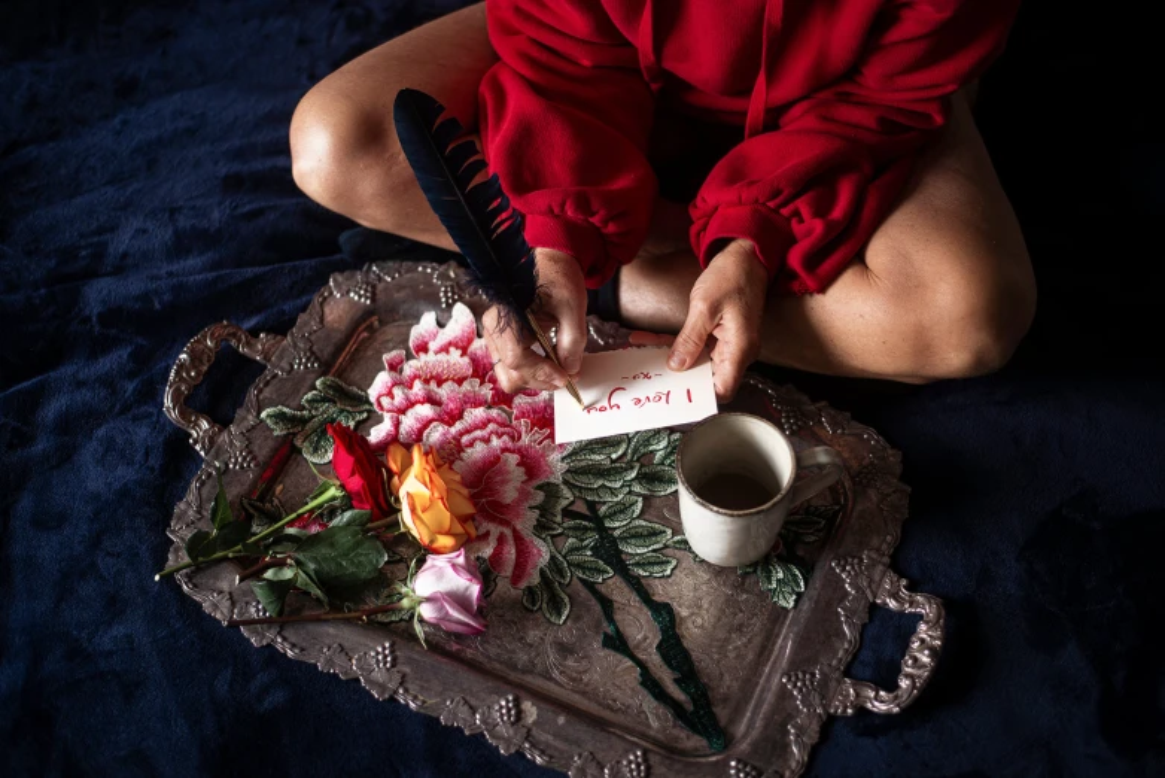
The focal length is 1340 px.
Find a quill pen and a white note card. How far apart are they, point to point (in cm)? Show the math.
Quill pen: pixel (473, 212), depth ≈ 90.0 cm
White note card: pixel (632, 395), depth ≈ 96.9 cm
Difference in the image plane ≈ 16.5 cm
Depth difference = 96.9 - 90.0 = 6.9 cm
Total distance = √(difference in the image plane² + depth difference²) = √(16.5² + 6.9²) = 17.9 cm
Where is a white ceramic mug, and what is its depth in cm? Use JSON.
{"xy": [754, 464], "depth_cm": 93.4}
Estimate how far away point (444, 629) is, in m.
0.957
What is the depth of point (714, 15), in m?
1.012
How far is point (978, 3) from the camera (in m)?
0.984
